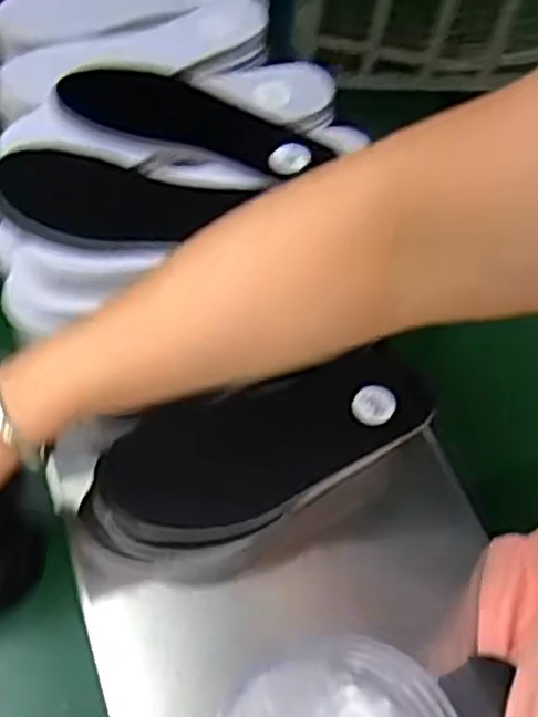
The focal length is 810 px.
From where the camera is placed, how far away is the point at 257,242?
331 millimetres

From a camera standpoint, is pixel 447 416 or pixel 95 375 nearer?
pixel 95 375

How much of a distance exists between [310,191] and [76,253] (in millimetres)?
210

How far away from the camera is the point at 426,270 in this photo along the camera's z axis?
32.1 cm

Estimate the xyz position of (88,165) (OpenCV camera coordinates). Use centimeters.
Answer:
(-12.0, -12.8, 52.4)

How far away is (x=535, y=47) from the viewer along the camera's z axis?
1.88 meters

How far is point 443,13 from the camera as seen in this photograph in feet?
5.72

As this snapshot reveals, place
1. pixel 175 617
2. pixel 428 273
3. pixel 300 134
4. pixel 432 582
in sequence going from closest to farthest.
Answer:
pixel 428 273 → pixel 175 617 → pixel 432 582 → pixel 300 134

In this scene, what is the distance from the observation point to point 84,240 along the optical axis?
1.608 feet

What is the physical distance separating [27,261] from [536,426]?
326 mm

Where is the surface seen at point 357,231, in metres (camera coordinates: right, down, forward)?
(0.032, -0.048, 0.318)

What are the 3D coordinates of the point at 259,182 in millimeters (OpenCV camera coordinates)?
(-8, -114, 530)

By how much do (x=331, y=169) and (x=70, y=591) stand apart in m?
0.29

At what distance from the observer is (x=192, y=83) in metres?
0.58

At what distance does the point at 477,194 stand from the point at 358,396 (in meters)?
0.21

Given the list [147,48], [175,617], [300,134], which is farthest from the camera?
[147,48]

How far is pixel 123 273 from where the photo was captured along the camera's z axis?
1.621ft

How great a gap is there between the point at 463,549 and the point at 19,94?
17.70 inches

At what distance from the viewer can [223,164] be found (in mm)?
535

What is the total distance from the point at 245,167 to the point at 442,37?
1410 mm

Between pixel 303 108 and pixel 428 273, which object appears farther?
pixel 303 108

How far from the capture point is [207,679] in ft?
1.54

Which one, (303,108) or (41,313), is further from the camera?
(303,108)
